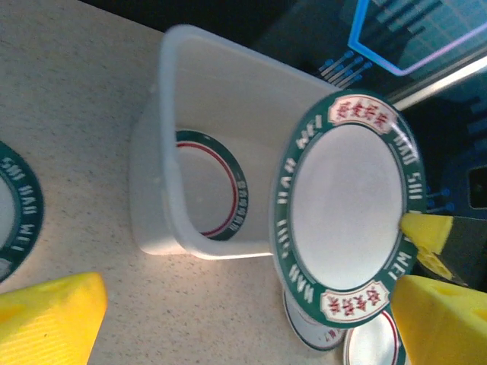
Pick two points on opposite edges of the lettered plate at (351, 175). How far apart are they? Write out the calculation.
Actual span ≈ 17.5 cm
Edges: (325, 324), (368, 93)
Apparent span = √((368 − 325)² + (324 − 93)²) = 235 px
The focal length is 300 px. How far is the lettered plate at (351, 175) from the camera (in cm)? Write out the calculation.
Depth = focal length × actual span ÷ apparent span = 300 × 17.5 ÷ 235 = 22.3 cm
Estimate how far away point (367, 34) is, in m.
0.583
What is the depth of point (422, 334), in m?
0.078
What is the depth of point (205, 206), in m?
0.439
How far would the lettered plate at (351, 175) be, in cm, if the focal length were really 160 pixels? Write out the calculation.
Depth = focal length × actual span ÷ apparent span = 160 × 17.5 ÷ 235 = 11.9 cm
